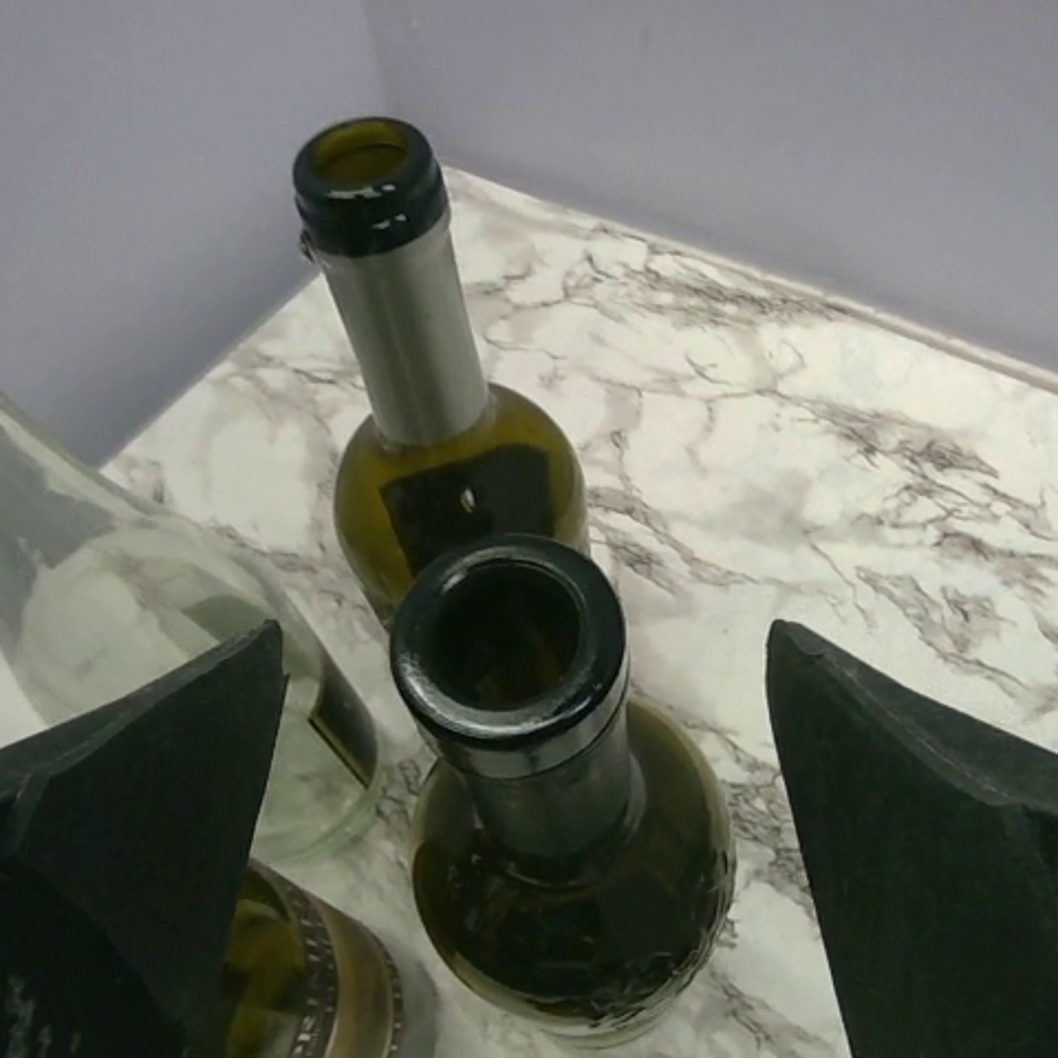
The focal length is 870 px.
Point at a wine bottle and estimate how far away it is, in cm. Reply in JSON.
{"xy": [571, 832], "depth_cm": 13.7}
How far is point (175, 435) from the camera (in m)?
0.518
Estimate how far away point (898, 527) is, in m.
0.446
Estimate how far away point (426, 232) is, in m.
0.165
